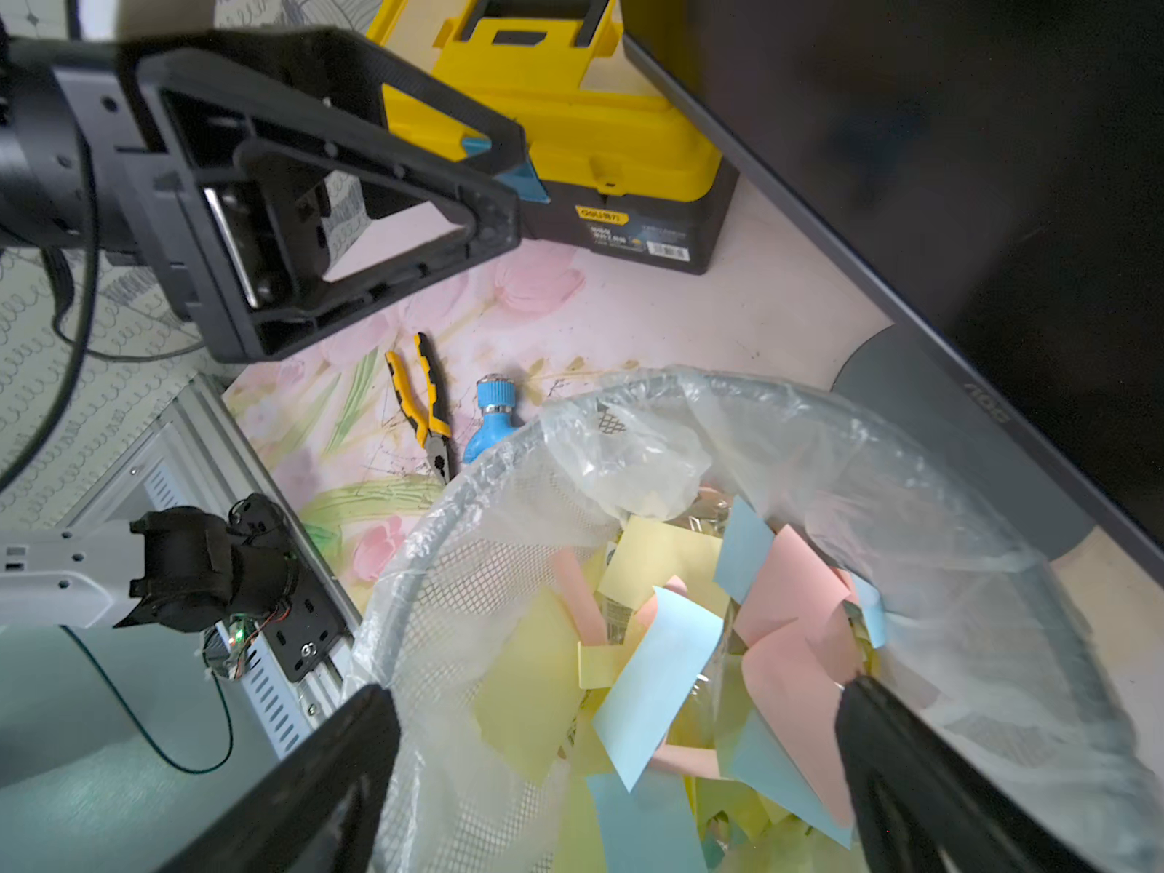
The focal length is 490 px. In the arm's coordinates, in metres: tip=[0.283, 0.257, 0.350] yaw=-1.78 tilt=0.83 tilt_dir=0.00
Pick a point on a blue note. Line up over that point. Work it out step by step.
Blue note: at (649, 831)
Going straight down, the gripper lands at: (681, 651)
Error right in the picture: about -0.016 m
Error up in the picture: about -0.067 m
Picture right, in the arm's axes = (cos(yaw), sin(yaw)) = (cos(-1.78), sin(-1.78)) = (-0.208, -0.978)
Picture up, in the arm's axes = (-sin(yaw), cos(yaw)) = (0.978, -0.208)
Move = error right * picture right + error up * picture up = -0.016 * (-0.208, -0.978) + (-0.067) * (0.978, -0.208) = (-0.062, 0.030) m
Goal = tip + move = (0.283, 0.257) + (-0.062, 0.030) = (0.221, 0.287) m
Length of the move = sqrt((-0.062)^2 + 0.030^2) = 0.069 m
Lined up to begin with (within 0.02 m)? 0.069 >= 0.02, so no
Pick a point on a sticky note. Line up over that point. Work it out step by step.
Sticky note: at (649, 692)
Going straight down, the gripper lands at: (681, 651)
Error right in the picture: about -0.016 m
Error up in the picture: about -0.017 m
Picture right, in the arm's axes = (cos(yaw), sin(yaw)) = (cos(-1.78), sin(-1.78)) = (-0.208, -0.978)
Picture up, in the arm's axes = (-sin(yaw), cos(yaw)) = (0.978, -0.208)
Move = error right * picture right + error up * picture up = -0.016 * (-0.208, -0.978) + (-0.017) * (0.978, -0.208) = (-0.013, 0.019) m
Goal = tip + move = (0.283, 0.257) + (-0.013, 0.019) = (0.270, 0.276) m
Length of the move = sqrt((-0.013)^2 + 0.019^2) = 0.023 m
Lined up to begin with (within 0.02 m)? 0.023 >= 0.02, so no
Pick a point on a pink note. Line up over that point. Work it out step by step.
Pink note: at (794, 695)
Going straight down, the gripper lands at: (681, 651)
Error right in the picture: about 0.052 m
Error up in the picture: about -0.020 m
Picture right, in the arm's axes = (cos(yaw), sin(yaw)) = (cos(-1.78), sin(-1.78)) = (-0.208, -0.978)
Picture up, in the arm's axes = (-sin(yaw), cos(yaw)) = (0.978, -0.208)
Move = error right * picture right + error up * picture up = 0.052 * (-0.208, -0.978) + (-0.020) * (0.978, -0.208) = (-0.030, -0.047) m
Goal = tip + move = (0.283, 0.257) + (-0.030, -0.047) = (0.253, 0.210) m
Length of the move = sqrt((-0.030)^2 + (-0.047)^2) = 0.056 m
Lined up to begin with (within 0.02 m)? 0.056 >= 0.02, so no
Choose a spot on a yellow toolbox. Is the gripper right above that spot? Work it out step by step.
Yellow toolbox: at (625, 186)
Going straight down, the gripper lands at: (681, 651)
Error right in the picture: about -0.036 m
Error up in the picture: about 0.313 m
Picture right, in the arm's axes = (cos(yaw), sin(yaw)) = (cos(-1.78), sin(-1.78)) = (-0.208, -0.978)
Picture up, in the arm's axes = (-sin(yaw), cos(yaw)) = (0.978, -0.208)
Move = error right * picture right + error up * picture up = -0.036 * (-0.208, -0.978) + 0.313 * (0.978, -0.208) = (0.314, -0.030) m
Goal = tip + move = (0.283, 0.257) + (0.314, -0.030) = (0.597, 0.227) m
Length of the move = sqrt(0.314^2 + (-0.030)^2) = 0.315 m
Lined up (within 0.02 m)? 0.315 >= 0.02, so no
